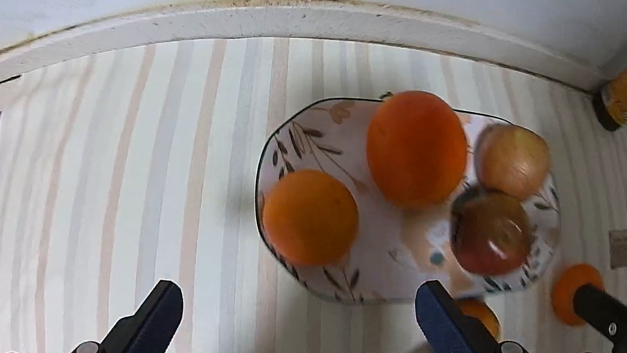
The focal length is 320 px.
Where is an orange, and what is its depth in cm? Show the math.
Pixel: (311, 214)
Opposite edges: (262, 217), (358, 217)
Size in pixels = 358 - 262 = 96 px
Physical size ~ 6.0 cm
Distance from the camera = focal length * physical size / size in pixels = 320 * 6.0 / 96 = 20.0 cm
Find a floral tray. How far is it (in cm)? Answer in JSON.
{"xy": [400, 249], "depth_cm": 23.9}
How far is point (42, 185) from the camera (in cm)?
25.4
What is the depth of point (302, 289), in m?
0.237
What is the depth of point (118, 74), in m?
0.289
